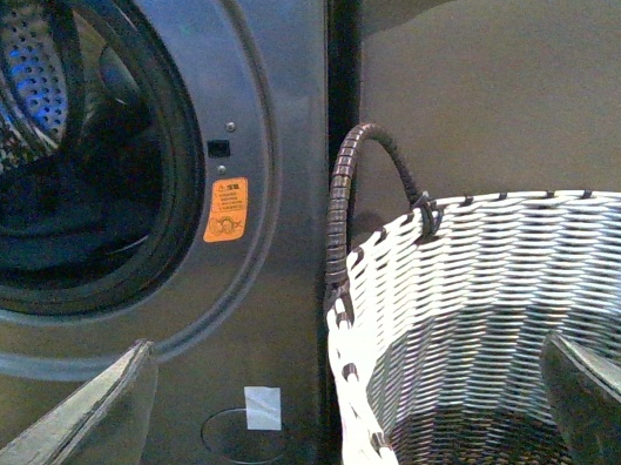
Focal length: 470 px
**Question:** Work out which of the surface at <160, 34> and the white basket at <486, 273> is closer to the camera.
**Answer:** The surface at <160, 34>

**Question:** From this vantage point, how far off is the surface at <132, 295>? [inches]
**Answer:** About 18.2 in

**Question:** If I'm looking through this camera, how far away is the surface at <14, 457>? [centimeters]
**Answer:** About 6.3 cm

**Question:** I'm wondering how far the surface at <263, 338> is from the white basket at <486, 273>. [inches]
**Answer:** About 8.9 in

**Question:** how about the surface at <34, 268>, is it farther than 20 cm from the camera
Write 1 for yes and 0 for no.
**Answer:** 1

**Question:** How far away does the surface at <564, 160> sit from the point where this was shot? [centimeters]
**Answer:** About 40.5 cm

